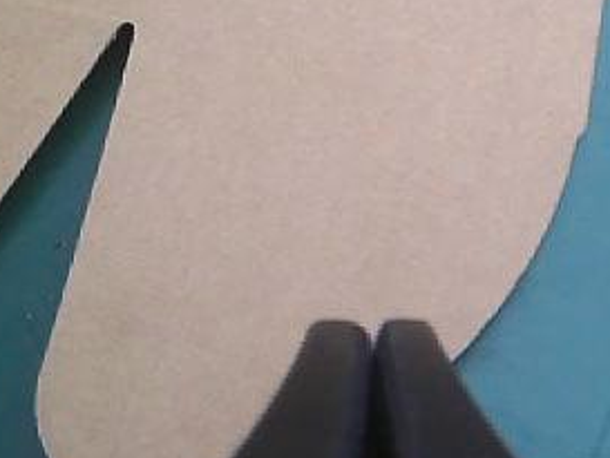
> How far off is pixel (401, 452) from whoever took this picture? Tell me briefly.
The depth of pixel (401, 452) is 9.3 cm.
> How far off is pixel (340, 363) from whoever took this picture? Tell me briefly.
The depth of pixel (340, 363) is 10.7 cm.
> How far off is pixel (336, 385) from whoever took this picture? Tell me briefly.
The depth of pixel (336, 385) is 10.2 cm.
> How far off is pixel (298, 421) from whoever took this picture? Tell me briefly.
The depth of pixel (298, 421) is 9.7 cm.
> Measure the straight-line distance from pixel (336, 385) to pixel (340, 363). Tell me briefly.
The distance of pixel (336, 385) from pixel (340, 363) is about 0.5 cm.
